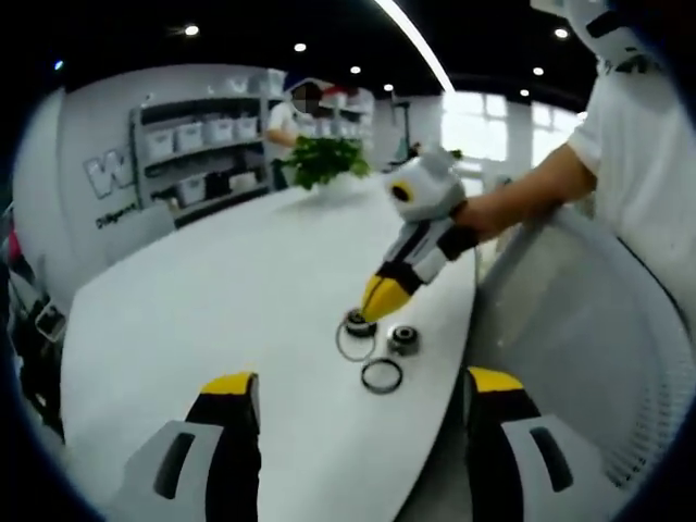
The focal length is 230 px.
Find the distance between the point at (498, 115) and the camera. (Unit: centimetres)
roughly 333.9 cm

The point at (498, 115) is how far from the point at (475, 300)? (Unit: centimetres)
roughly 514.4 cm

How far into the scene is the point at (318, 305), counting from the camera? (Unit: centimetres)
roughly 35.0 cm

